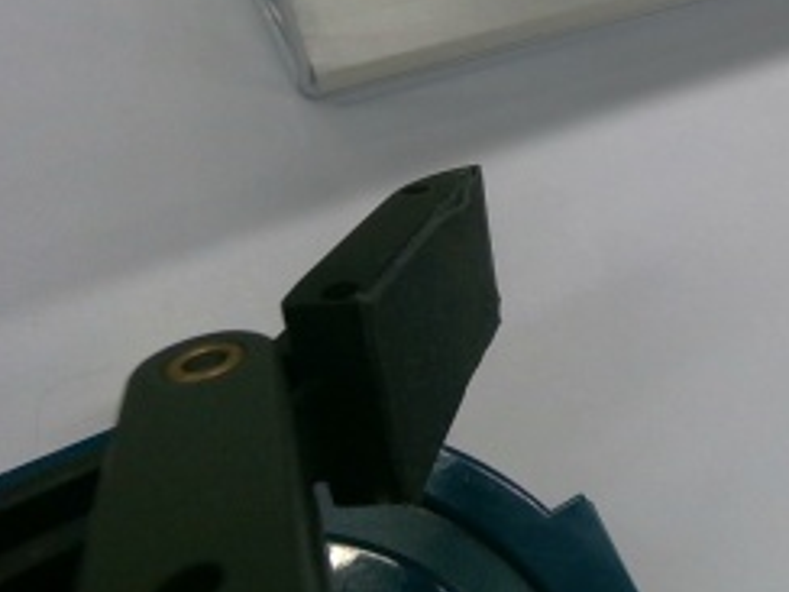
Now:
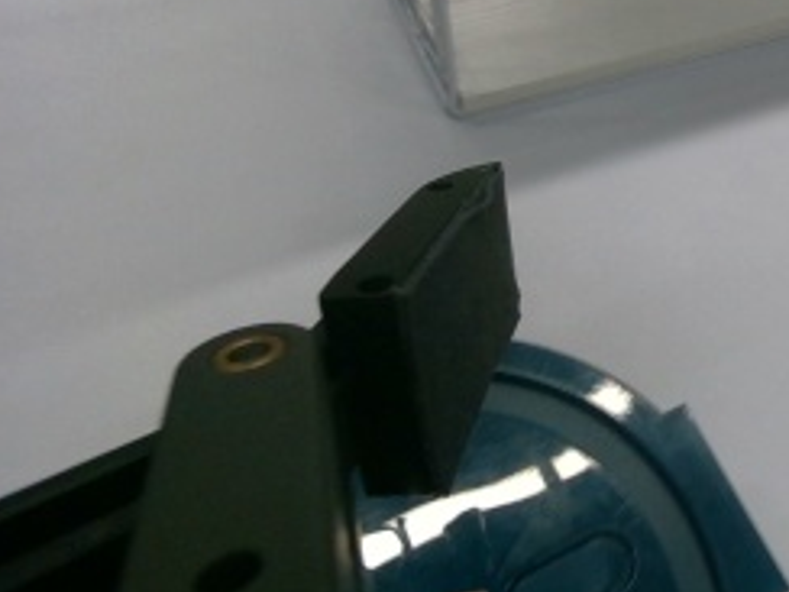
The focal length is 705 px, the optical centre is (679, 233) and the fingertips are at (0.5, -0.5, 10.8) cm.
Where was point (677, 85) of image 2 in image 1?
[589, 54]
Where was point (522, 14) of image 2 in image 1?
out of view
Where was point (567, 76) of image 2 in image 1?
[451, 44]
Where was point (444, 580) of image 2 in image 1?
out of view
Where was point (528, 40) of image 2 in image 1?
[401, 1]
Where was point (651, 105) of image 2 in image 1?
[558, 78]
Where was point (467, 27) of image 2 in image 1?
out of view
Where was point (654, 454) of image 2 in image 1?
[537, 574]
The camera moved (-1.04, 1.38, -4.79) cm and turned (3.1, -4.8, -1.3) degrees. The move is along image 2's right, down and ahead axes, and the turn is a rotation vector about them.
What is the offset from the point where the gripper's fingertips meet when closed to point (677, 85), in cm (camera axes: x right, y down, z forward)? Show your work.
Same point in image 1: (589, 54)
Lens distortion: small
With the camera's turn undone = (589, 54) rotated by (-3.1, 4.8, 1.3) degrees = (653, 94)
Disparity in x = 653 - 677 = -24 px
Pixels from centre = 653 - 679 = -26 px
Depth = (focal length · move right - pixels from centre · move ahead) / disparity = (705 · (-1.04) - (-26) · (-4.79)) / (-24) = (-733.2 - 124.54) / (-24) = -857.74 / (-24) = 35.7 cm
Right of the camera = (x - centre x) · depth / focal length = (677 - 679) · 35.7 / 705 = -0.1 cm
Down from the camera = (y - centre y) · depth / focal length = (85 - 233) · 35.7 / 705 = -7.5 cm
Offset = (right, down, depth) - fingertips = (-0.1, -7.5, 35.7) - (0.5, -0.5, 10.8) = (-0.6, -7.0, 24.9) cm
Would the fingertips close on that exact spot? no
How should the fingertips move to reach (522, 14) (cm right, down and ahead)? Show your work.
Same point in image 1: out of view, so can't triangulate
Depth by eye ≈ 34.1 cm
Right of the camera ≈ -7.7 cm
Down from the camera ≈ -10.7 cm
Offset = (right, down, depth) - fingertips = (-7.7, -10.7, 34.1) - (0.5, -0.5, 10.8) = (-8.2, -10.2, 23.3) cm
Would the fingertips close on that exact spot? no
